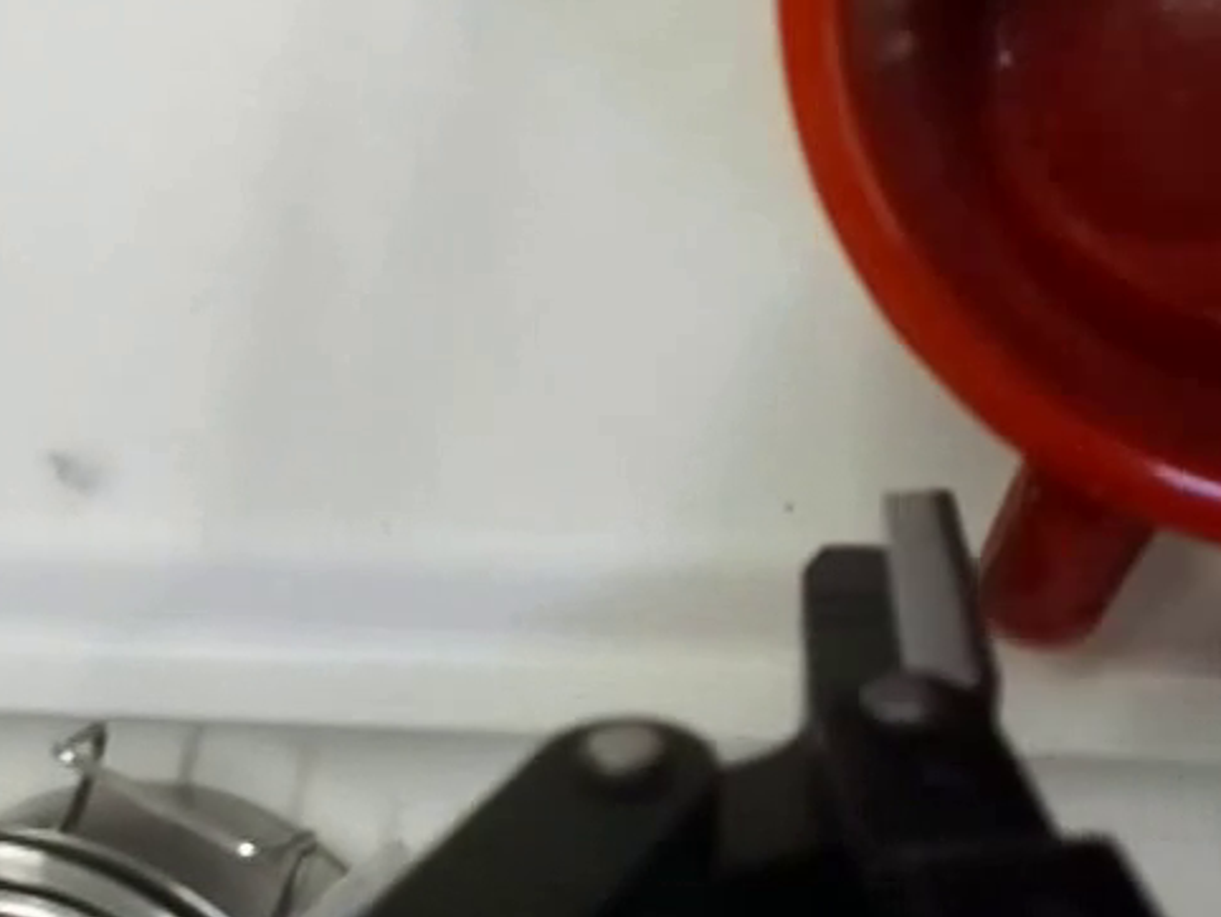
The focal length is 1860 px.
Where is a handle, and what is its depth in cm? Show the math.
Position in the image: (1065, 545)
Opposite edges: (988, 534), (1112, 598)
Apparent size = √((1112 − 988)² + (598 − 534)²) = 140 px
True size ≈ 1.5 cm
Depth = focal length × true size / apparent size = 1860 × 1.5 / 140 = 19.9 cm
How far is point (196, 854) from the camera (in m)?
0.233
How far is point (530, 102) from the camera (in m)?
0.238
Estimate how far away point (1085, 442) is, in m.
0.150
